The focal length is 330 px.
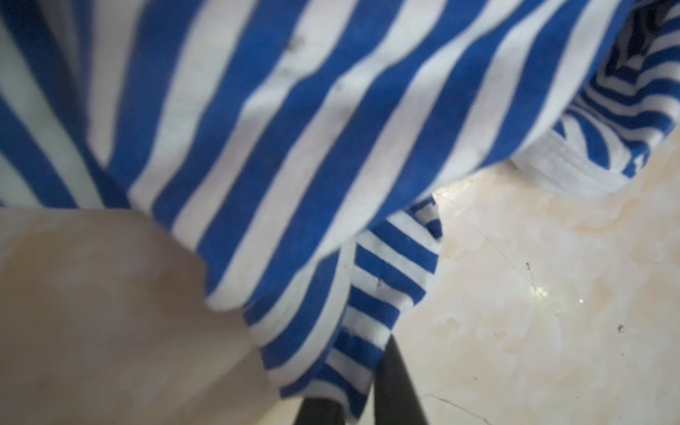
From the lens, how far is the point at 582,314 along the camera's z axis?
141 millimetres

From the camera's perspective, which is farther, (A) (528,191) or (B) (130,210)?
(A) (528,191)

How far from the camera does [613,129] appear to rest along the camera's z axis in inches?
3.43

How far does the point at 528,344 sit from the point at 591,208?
0.06 m

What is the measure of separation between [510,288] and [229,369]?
0.331ft

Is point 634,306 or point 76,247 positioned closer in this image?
point 76,247

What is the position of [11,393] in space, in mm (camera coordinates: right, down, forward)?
(-80, 40, 92)

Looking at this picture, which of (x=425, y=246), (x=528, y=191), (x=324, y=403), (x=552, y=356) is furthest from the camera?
(x=552, y=356)

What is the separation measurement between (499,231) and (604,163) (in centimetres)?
4.0

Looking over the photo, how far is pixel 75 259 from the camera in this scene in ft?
0.28

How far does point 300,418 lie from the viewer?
70 millimetres

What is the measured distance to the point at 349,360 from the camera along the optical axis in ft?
0.27

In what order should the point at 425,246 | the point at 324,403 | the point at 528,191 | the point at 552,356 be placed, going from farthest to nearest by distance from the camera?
the point at 552,356 → the point at 528,191 → the point at 425,246 → the point at 324,403

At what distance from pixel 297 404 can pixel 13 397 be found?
0.236ft

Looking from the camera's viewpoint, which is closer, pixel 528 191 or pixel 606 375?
pixel 528 191

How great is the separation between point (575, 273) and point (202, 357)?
14.0 cm

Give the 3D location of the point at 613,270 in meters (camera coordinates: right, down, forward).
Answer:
(0.118, 0.023, 0.140)

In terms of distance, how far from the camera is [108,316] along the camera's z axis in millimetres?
92

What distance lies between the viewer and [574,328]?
0.466 feet

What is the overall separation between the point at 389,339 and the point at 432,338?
4.0 centimetres

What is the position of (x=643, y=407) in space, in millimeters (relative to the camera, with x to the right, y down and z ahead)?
(152, 90, 170)

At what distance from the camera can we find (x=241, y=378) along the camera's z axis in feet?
0.35

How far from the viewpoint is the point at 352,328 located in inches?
3.45
